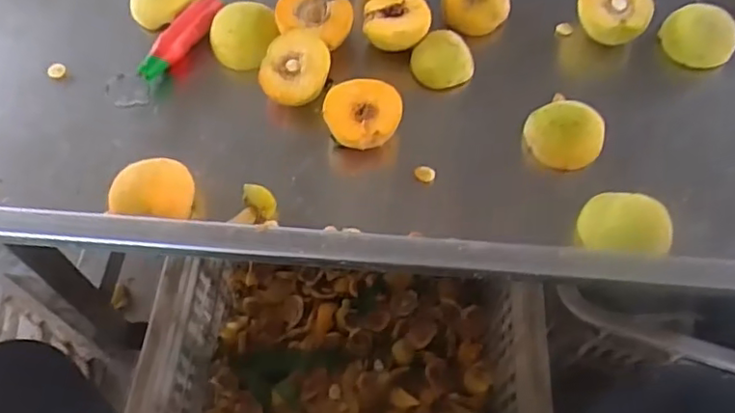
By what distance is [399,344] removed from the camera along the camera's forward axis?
2.342ft

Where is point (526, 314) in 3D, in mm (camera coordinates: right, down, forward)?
(151, 102, 573)

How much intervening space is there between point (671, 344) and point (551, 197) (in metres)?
0.226

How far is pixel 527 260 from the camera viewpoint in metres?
0.397

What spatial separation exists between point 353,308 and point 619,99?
1.245ft

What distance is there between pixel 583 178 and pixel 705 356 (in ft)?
0.773

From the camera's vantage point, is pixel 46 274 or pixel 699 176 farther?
pixel 46 274

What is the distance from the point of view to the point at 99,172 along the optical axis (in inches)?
19.26

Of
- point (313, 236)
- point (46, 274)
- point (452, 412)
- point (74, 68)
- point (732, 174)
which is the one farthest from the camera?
point (452, 412)

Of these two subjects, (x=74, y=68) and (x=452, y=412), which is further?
(x=452, y=412)

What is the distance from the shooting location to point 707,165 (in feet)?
1.555

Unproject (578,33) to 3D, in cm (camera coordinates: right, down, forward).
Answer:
(19.2, -15.8, 54.9)

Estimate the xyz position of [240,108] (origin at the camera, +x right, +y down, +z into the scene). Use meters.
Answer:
(-0.109, -0.084, 0.517)

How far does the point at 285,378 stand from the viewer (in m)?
0.691

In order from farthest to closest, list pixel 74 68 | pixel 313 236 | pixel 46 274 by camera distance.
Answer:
1. pixel 46 274
2. pixel 74 68
3. pixel 313 236

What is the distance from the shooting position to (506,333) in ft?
2.097

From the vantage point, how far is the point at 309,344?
0.720 m

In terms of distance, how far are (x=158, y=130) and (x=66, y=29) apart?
0.168 meters

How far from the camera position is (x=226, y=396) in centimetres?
69.4

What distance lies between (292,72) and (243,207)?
118 mm

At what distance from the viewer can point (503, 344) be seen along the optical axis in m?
0.648

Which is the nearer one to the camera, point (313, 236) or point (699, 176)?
point (313, 236)

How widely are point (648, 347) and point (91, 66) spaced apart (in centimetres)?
59.7
